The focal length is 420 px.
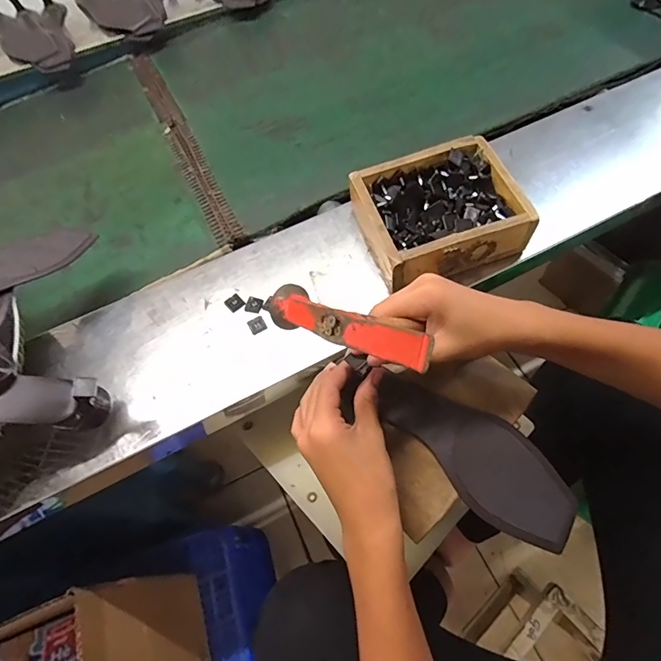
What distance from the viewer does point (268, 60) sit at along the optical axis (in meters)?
0.781

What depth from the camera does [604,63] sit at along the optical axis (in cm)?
68.3

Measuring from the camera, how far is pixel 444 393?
0.405 meters

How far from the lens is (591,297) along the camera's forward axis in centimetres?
123.0

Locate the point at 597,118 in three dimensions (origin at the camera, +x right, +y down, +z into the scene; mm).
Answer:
(393, -313, 595)

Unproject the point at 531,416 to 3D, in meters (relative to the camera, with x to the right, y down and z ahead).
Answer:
(0.260, 0.111, 0.528)

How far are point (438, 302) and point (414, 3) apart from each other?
2.683 feet

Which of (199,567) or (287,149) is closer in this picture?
(287,149)

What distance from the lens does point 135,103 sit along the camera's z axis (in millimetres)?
771

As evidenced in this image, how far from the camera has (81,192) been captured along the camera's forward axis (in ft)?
2.269

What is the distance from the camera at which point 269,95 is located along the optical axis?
73.2 centimetres

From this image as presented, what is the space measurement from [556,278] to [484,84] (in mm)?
756

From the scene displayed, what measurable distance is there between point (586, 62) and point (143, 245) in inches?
31.02

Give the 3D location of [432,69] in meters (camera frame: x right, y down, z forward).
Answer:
(0.187, -0.473, 0.750)

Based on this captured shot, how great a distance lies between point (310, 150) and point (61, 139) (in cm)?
45.3

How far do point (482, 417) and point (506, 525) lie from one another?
0.093 metres

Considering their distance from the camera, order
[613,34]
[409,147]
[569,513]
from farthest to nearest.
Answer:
[613,34] > [409,147] > [569,513]

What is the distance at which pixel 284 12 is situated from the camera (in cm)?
84.9

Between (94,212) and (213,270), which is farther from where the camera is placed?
(94,212)

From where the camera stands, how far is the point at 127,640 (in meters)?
0.570

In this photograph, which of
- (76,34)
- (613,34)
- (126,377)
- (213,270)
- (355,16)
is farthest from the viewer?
(76,34)

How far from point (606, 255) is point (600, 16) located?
1.835 feet

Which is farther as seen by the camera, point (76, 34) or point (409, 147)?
point (76, 34)
